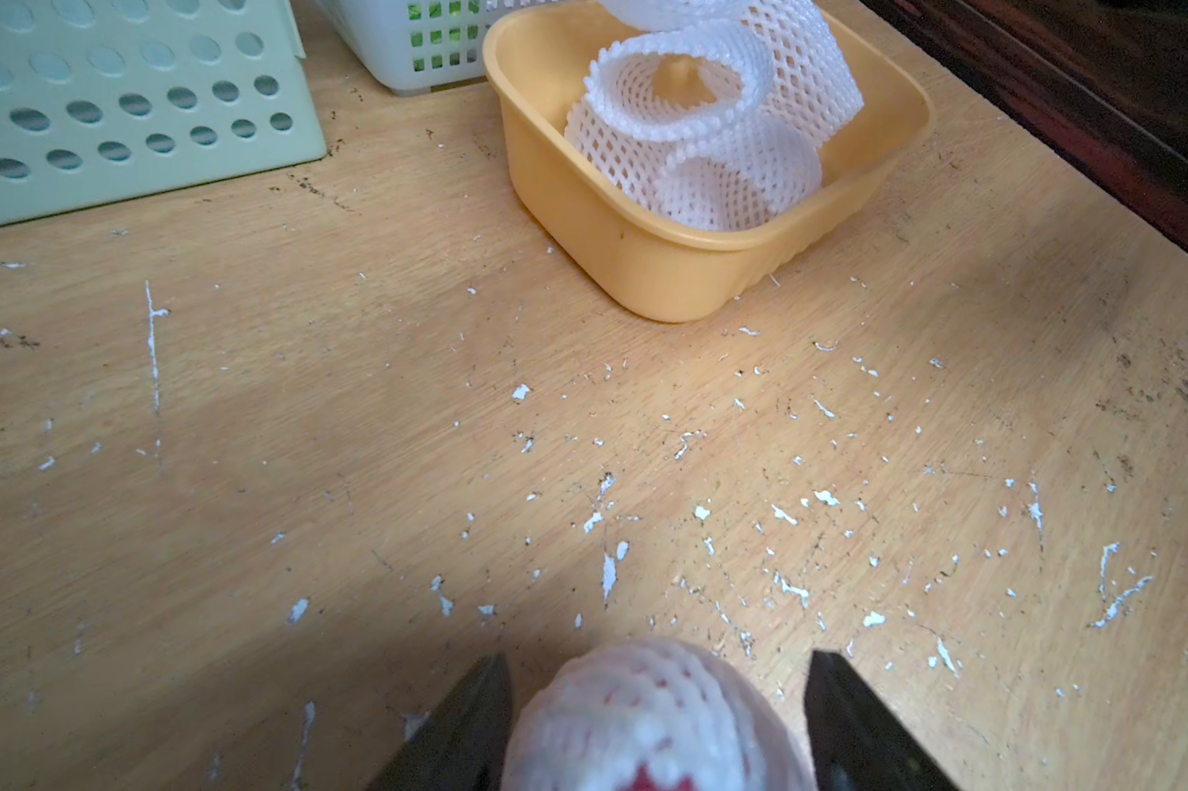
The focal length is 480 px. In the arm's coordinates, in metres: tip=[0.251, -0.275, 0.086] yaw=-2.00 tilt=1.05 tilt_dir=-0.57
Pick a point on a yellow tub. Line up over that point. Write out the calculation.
Yellow tub: pixel (668, 269)
Going straight down, the gripper lands at: (593, 701)
Offset right in the picture ≈ 0.016 m
Offset up in the picture ≈ 0.146 m
Picture right, in the arm's axes = (cos(yaw), sin(yaw)) = (cos(-2.00), sin(-2.00)) = (-0.416, -0.909)
Picture up, in the arm's axes = (-sin(yaw), cos(yaw)) = (0.909, -0.416)
Move = offset right × picture right + offset up × picture up = 0.016 × (-0.416, -0.909) + 0.146 × (0.909, -0.416) = (0.126, -0.075) m
New position = tip + move = (0.251, -0.275) + (0.126, -0.075) = (0.377, -0.350) m
Length of the move = √(0.126² + (-0.075)²) = 0.147 m
Lined up already (within 0.02 m)? 0.147 ≥ 0.02, so no
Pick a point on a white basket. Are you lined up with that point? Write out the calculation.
White basket: pixel (125, 89)
Going straight down, the gripper lands at: (593, 701)
Offset right in the picture ≈ -0.191 m
Offset up in the picture ≈ 0.179 m
Picture right, in the arm's axes = (cos(yaw), sin(yaw)) = (cos(-2.00), sin(-2.00)) = (-0.416, -0.909)
Picture up, in the arm's axes = (-sin(yaw), cos(yaw)) = (0.909, -0.416)
Move = offset right × picture right + offset up × picture up = -0.191 × (-0.416, -0.909) + 0.179 × (0.909, -0.416) = (0.242, 0.099) m
New position = tip + move = (0.251, -0.275) + (0.242, 0.099) = (0.493, -0.176) m
Length of the move = √(0.242² + 0.099²) = 0.261 m
Lined up (within 0.02 m)? 0.261 ≥ 0.02, so no
